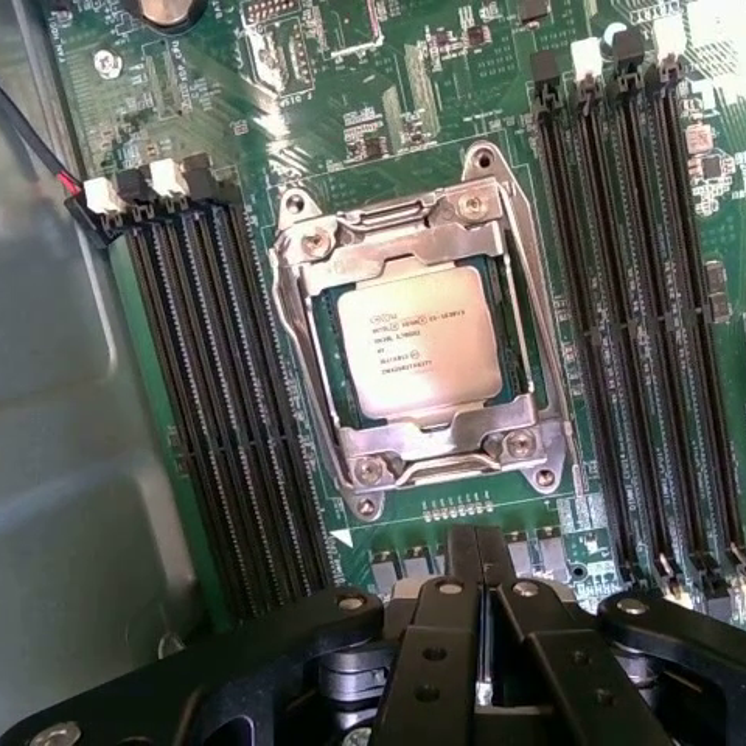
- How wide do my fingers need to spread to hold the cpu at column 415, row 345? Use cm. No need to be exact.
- Approx. 4 cm
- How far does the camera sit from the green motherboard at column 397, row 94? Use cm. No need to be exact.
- Approx. 17 cm
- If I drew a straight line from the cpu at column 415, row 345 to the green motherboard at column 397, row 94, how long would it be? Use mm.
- Approx. 72 mm
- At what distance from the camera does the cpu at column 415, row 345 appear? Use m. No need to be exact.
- Approx. 0.18 m
